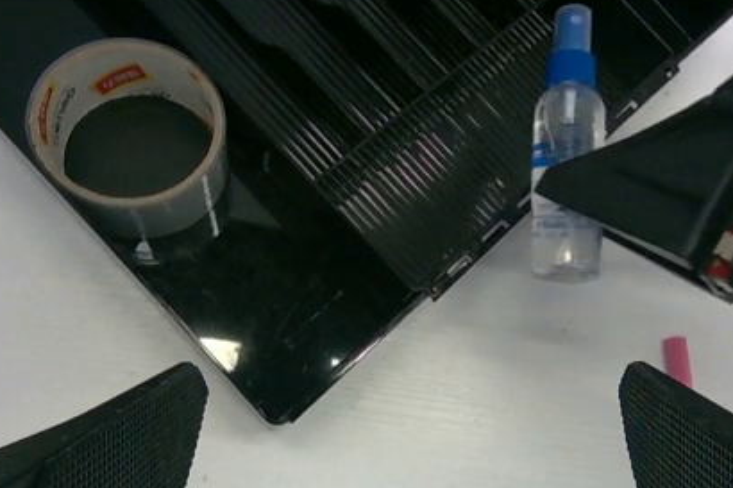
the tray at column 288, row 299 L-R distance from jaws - Left by 6.9 centimeters
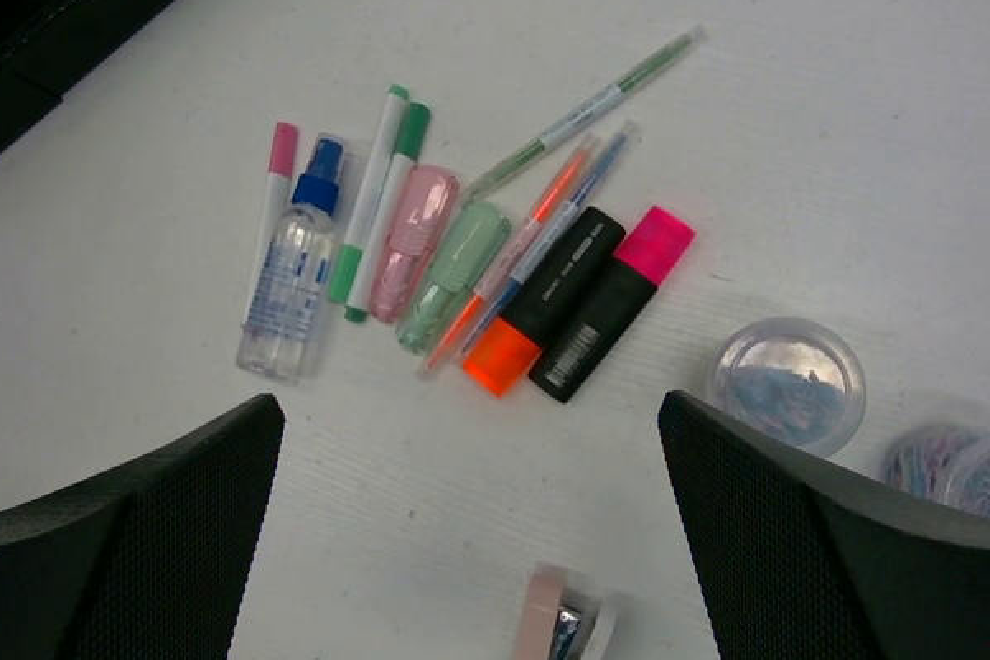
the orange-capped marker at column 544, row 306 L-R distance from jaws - Right by 3.4 centimeters
